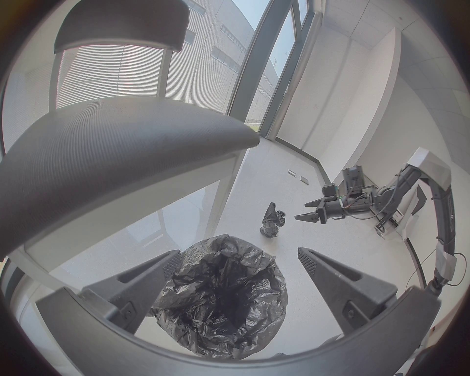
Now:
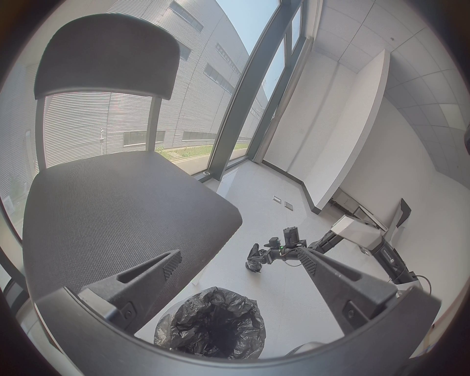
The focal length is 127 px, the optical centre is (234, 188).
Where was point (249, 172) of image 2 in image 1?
[262, 147]
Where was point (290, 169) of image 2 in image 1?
[304, 146]
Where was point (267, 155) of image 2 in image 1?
[280, 132]
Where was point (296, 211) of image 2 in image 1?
[312, 185]
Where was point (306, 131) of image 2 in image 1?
[321, 107]
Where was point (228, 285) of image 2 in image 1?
hidden
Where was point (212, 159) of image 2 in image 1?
hidden
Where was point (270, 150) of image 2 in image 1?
[283, 127]
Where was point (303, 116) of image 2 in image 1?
[317, 91]
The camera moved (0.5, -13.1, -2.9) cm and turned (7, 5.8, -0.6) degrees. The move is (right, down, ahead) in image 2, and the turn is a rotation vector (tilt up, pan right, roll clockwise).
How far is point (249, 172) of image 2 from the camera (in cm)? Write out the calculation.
In image 1: (262, 147)
Lens distortion: small
With the camera's turn undone = (262, 147) rotated by (-7, -5.8, 0.6) degrees = (248, 164)
Parallax in y = 164 - 172 = -8 px, too small to triangulate
Depth by eye ~ 194.9 cm
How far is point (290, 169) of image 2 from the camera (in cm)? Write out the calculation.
In image 1: (304, 146)
Lens distortion: too large to triangulate
Depth by eye ~ 270.2 cm
